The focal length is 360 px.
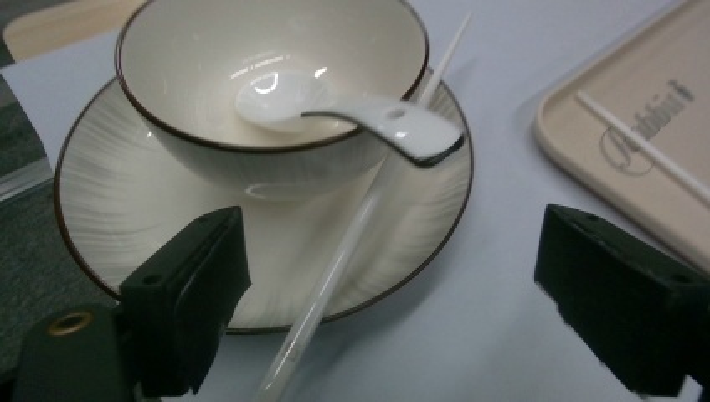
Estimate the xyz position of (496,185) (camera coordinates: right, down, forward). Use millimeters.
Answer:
(75, -9, 194)

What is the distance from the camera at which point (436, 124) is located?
0.321ft

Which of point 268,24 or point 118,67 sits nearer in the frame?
point 118,67

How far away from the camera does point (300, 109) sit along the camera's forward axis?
0.561 ft

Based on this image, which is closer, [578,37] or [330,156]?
[330,156]

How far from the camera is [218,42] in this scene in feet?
0.547

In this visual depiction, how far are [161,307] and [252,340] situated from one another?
0.311 ft

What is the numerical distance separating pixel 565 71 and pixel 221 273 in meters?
0.262

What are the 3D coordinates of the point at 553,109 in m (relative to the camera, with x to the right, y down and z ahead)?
(0.122, -0.056, 0.222)

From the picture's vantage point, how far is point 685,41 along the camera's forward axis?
0.267m

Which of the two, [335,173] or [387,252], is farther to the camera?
[387,252]

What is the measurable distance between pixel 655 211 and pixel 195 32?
0.240 m

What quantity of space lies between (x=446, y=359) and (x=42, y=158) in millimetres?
1252

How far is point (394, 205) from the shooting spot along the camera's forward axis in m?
0.173

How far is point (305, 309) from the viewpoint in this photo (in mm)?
134

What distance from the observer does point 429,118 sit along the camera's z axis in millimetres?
100

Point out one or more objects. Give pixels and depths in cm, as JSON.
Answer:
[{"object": "white spoon", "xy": [335, 108], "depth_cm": 11.7}]

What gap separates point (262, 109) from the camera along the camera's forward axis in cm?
17.2
